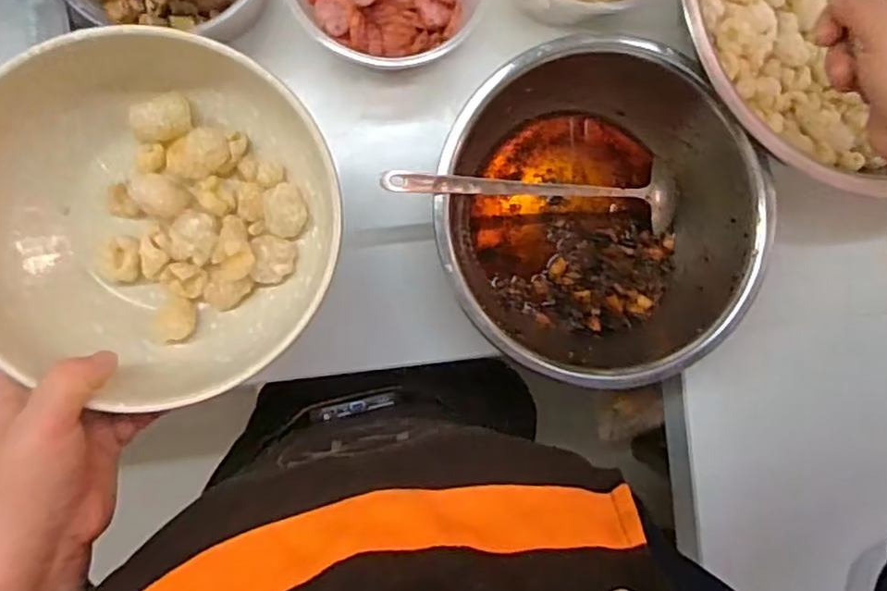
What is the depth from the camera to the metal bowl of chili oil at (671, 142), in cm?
56.8
